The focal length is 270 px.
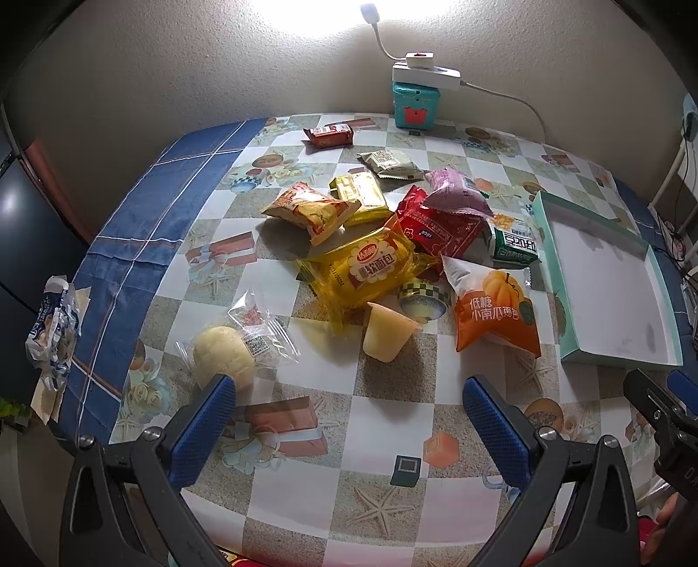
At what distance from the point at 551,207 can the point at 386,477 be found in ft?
1.255

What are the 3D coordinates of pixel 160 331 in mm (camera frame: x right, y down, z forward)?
(-201, 34, 236)

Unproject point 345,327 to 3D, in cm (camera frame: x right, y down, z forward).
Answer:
(-0.2, 2.4, 23.0)

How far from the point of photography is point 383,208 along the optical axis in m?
0.275

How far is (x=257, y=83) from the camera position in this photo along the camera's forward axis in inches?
15.55

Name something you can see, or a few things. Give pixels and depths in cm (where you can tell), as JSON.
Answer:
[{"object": "clear-wrapped round bun", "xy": [224, 356]}, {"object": "red packet", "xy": [436, 229], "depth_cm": 23.9}, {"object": "small red bar", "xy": [330, 135], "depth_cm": 35.8}, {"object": "crumpled wrapper", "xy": [52, 322]}, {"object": "yellow jelly cup", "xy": [386, 333], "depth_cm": 19.3}, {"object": "empty shallow green-rimmed box", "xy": [611, 357]}]

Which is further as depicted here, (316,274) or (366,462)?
(316,274)

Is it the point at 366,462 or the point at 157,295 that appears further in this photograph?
the point at 157,295

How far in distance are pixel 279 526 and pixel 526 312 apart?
0.852 feet

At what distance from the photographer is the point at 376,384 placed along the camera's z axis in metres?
0.205

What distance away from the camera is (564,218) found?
278 mm

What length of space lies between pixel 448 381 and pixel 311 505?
0.147 m

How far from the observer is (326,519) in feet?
0.491

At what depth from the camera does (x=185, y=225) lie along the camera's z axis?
1.025 feet

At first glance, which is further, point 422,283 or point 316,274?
point 422,283

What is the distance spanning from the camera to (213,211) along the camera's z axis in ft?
1.047

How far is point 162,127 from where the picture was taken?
47.1 cm

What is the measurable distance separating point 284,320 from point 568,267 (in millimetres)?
331
